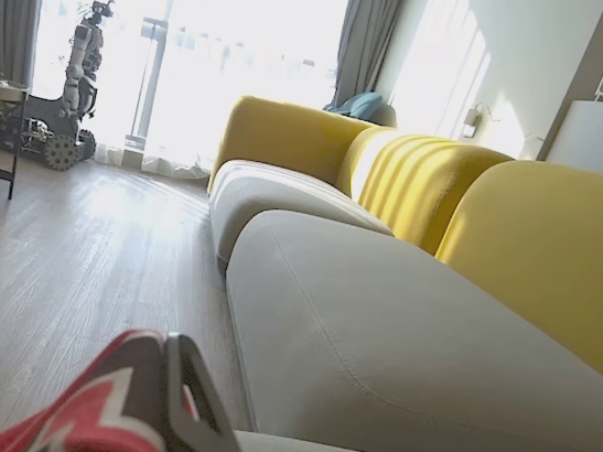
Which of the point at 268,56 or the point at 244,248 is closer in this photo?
the point at 244,248

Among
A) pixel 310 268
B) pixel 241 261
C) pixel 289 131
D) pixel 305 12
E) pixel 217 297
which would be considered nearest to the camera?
pixel 310 268

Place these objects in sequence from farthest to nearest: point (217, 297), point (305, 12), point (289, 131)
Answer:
point (305, 12)
point (289, 131)
point (217, 297)

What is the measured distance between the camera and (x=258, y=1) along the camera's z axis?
13.275 ft

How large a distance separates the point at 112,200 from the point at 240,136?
2.572 feet

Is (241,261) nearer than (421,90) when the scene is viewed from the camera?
Yes

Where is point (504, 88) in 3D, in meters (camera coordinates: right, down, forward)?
(0.792, -0.549, 2.557)

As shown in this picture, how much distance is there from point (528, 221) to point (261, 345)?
78.7cm

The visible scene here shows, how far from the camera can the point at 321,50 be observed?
4179 mm

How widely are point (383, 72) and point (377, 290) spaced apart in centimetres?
335.9

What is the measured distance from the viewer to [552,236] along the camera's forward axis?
4.687 feet

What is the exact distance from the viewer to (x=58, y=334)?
126.4cm

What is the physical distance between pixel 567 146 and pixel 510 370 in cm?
136.0

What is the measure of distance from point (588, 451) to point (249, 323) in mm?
673

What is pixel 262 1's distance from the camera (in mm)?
4052

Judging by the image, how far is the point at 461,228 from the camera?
1792 millimetres

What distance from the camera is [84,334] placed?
1308 millimetres

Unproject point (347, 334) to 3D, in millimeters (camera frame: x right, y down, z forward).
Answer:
(67, 167, 876)

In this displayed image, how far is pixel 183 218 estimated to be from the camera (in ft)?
9.384

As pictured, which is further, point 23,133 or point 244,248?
point 23,133

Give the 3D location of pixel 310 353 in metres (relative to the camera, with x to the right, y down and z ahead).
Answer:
(0.012, 0.197, 0.867)

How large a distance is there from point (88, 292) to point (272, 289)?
672 millimetres

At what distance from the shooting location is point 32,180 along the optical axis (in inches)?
106.69
